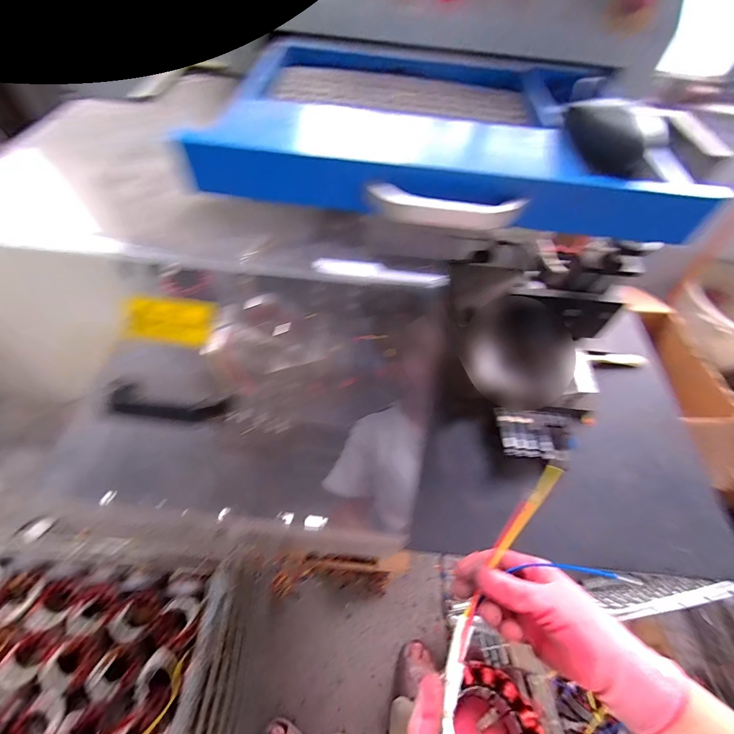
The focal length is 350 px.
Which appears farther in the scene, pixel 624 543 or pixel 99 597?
pixel 99 597

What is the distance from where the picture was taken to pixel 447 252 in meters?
0.770

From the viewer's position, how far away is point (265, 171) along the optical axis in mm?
325

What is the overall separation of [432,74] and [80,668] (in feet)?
3.877

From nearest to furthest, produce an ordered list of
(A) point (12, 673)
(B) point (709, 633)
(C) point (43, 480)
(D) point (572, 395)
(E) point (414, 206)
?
1. (E) point (414, 206)
2. (D) point (572, 395)
3. (A) point (12, 673)
4. (B) point (709, 633)
5. (C) point (43, 480)

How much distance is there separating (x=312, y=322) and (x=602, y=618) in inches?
20.19

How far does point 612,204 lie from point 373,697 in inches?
49.89

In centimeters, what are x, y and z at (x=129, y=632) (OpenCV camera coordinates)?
(-48.9, 54.6, 70.9)

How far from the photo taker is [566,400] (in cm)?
57.2

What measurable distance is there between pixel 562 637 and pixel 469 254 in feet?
2.241

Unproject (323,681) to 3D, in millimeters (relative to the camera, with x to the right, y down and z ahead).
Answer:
(-122, 867, 950)

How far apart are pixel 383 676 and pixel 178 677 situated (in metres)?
0.595

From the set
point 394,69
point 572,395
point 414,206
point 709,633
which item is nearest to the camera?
point 414,206

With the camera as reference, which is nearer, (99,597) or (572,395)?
(572,395)

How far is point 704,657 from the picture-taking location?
866mm

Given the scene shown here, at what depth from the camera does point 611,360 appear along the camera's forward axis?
2.106ft

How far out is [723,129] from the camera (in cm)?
113.7

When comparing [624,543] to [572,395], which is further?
[572,395]

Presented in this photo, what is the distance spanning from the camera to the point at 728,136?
45.23 inches

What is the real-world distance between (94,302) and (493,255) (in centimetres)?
131.8

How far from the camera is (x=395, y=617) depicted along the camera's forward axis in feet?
3.429

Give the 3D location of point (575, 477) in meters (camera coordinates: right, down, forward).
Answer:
(0.314, 0.167, 0.524)

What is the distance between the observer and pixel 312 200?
0.342 m
